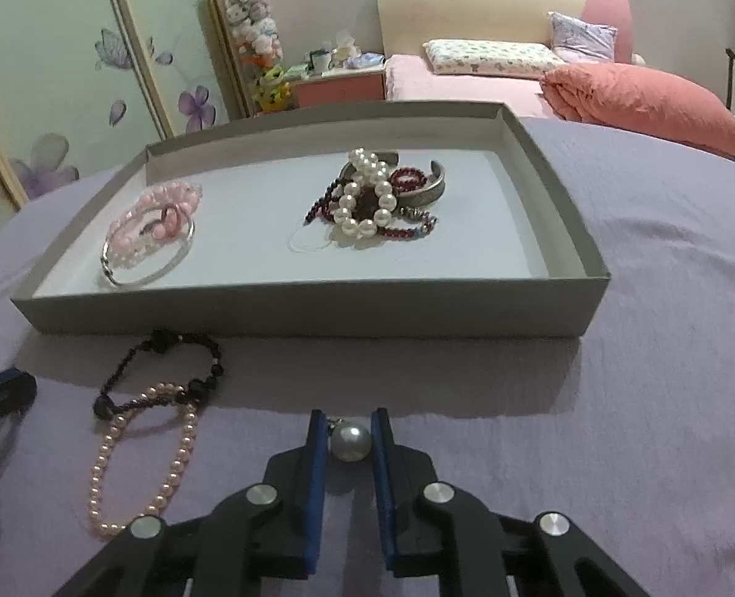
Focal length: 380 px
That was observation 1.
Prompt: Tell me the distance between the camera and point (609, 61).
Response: approximately 1430 mm

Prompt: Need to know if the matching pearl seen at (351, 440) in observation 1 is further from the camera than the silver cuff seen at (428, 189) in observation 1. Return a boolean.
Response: false

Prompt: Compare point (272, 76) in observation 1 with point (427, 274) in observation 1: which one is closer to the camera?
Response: point (427, 274) in observation 1

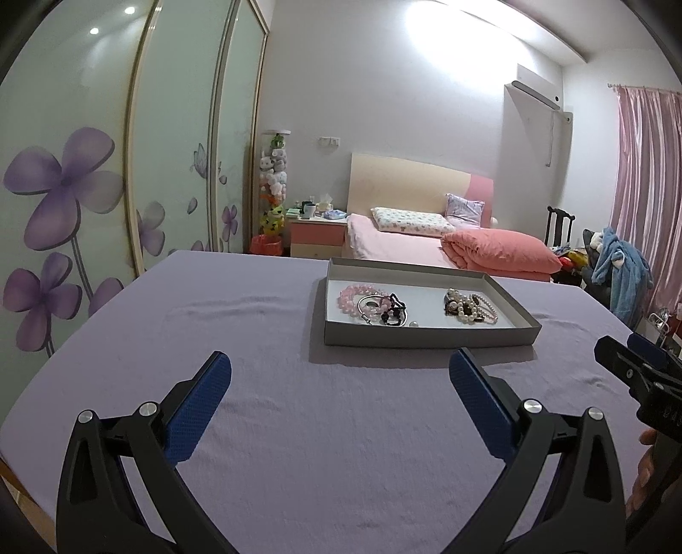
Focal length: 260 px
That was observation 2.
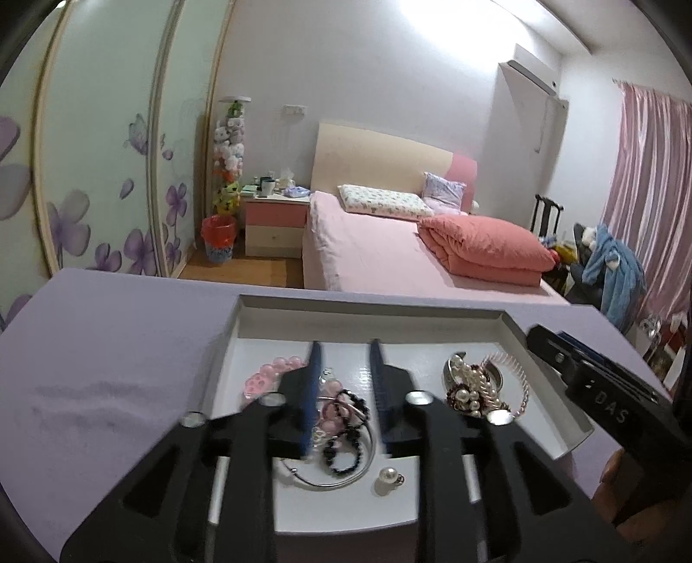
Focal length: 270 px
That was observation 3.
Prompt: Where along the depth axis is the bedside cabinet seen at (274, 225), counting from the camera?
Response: approximately 1801 mm

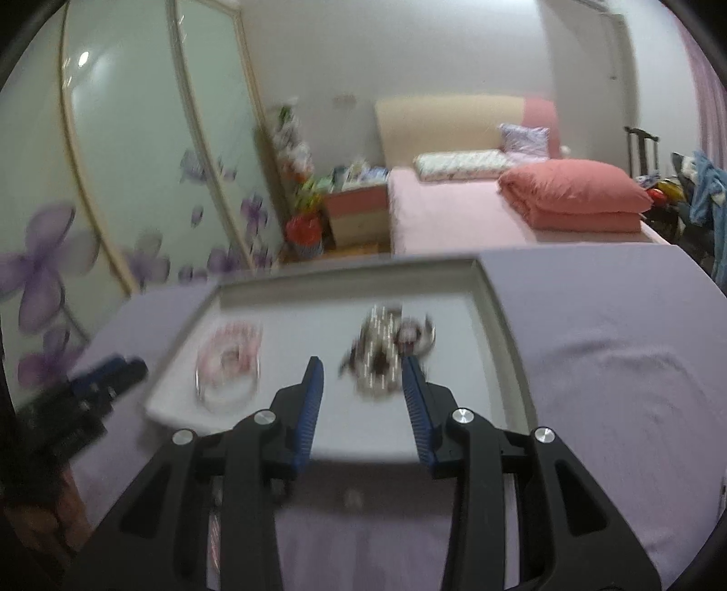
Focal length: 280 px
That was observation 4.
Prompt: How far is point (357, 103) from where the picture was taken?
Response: approximately 1704 mm

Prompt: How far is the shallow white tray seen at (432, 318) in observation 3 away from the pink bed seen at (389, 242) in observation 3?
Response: approximately 1116 mm

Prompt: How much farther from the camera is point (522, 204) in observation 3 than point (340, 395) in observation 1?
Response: 2285 mm

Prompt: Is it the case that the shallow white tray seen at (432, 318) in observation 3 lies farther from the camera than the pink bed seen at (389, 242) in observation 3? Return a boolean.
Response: false

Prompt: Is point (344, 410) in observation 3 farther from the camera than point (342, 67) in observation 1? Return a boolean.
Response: false

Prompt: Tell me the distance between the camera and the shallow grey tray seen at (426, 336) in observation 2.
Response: approximately 296 mm

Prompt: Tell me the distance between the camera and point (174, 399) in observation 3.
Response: approximately 165 mm

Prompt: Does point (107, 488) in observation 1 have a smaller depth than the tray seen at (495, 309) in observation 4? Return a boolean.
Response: true

